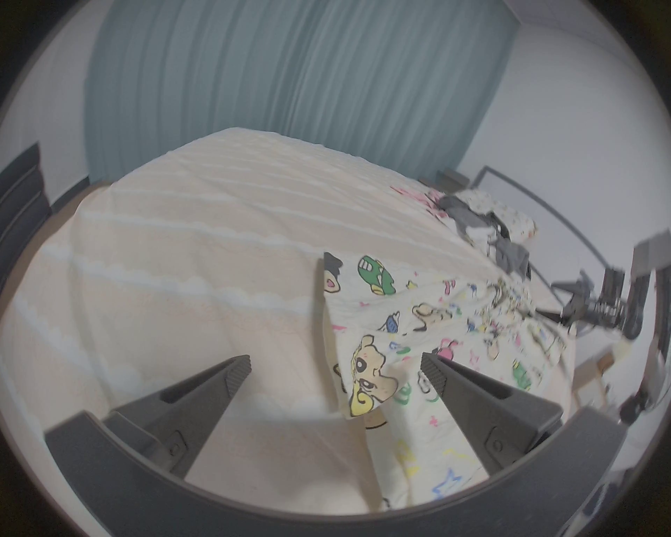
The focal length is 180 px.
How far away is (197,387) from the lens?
4.9 cm

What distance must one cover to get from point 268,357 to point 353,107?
1511 mm

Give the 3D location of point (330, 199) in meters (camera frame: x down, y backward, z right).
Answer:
(-0.130, -0.327, -0.007)

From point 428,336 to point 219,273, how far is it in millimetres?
176

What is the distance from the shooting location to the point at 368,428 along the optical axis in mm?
81

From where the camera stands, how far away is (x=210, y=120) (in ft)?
2.718

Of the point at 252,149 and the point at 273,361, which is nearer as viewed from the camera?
the point at 273,361

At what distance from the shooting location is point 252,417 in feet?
0.245

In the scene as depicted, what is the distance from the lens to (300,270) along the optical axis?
0.562 ft

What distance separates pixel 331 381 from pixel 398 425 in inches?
1.93

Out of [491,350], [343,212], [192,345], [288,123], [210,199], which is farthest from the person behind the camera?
[288,123]

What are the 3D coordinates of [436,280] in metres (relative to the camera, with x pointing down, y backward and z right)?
(0.016, -0.232, 0.142)

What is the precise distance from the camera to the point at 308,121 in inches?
40.18

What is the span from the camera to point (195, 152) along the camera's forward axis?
0.334 meters

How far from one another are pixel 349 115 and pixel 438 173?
1168 mm

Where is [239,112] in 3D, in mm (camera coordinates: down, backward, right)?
(-1009, -852, -613)

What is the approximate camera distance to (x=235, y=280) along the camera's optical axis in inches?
5.39

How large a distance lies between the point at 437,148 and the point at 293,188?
5.934 ft

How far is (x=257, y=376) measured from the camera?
0.306 feet

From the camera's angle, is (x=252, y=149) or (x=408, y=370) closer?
(x=408, y=370)

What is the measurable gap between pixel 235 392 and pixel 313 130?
1.444 metres

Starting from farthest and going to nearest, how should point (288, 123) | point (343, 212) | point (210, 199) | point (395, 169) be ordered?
point (395, 169)
point (288, 123)
point (343, 212)
point (210, 199)

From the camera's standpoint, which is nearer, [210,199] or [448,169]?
[210,199]
